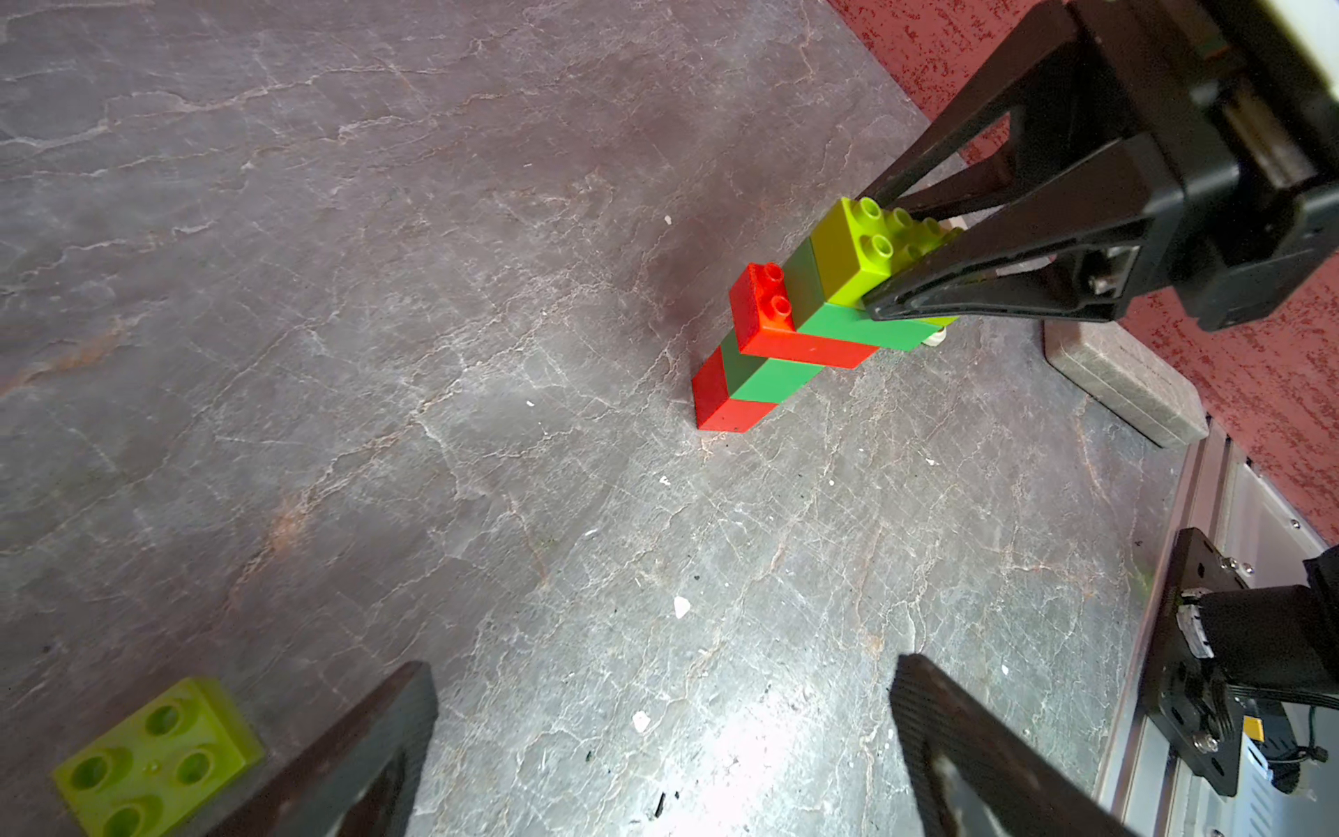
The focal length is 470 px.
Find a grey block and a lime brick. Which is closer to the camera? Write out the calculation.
Grey block: at (1095, 353), depth ≈ 42.6 cm
Lime brick: at (169, 757), depth ≈ 13.6 cm
Depths: 13.6 < 42.6
Closer to the camera: lime brick
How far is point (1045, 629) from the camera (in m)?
0.313
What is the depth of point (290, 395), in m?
0.203
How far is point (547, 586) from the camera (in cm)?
21.0
